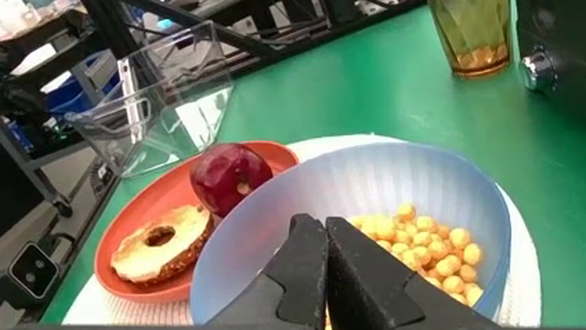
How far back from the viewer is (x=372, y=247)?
0.087m

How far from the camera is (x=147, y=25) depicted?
0.797 m

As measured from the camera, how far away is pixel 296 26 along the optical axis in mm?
869

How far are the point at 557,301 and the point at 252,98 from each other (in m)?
0.531

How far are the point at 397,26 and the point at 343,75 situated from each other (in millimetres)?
159

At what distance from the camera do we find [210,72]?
27.83 inches

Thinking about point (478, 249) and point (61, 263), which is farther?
point (61, 263)

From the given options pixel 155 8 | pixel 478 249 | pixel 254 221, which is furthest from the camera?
pixel 155 8

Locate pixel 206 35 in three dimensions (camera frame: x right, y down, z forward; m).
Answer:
(-0.142, -0.212, 0.733)

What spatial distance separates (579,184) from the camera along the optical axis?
0.309 metres

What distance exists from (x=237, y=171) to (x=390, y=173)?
13.5cm

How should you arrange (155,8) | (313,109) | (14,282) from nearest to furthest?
(14,282)
(313,109)
(155,8)

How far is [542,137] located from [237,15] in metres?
1.045

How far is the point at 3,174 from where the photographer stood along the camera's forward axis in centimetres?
267.5

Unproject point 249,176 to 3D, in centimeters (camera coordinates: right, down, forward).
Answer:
(-3.7, 0.9, 38.2)

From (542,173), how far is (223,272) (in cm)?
23.9

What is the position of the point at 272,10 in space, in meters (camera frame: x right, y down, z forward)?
(-0.059, -0.451, 1.309)

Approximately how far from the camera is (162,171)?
1.980 feet

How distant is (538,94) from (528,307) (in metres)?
0.248

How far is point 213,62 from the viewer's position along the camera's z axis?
71.5 cm

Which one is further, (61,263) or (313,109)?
(313,109)

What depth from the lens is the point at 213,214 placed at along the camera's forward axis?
1.319ft

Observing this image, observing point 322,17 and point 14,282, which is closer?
point 14,282
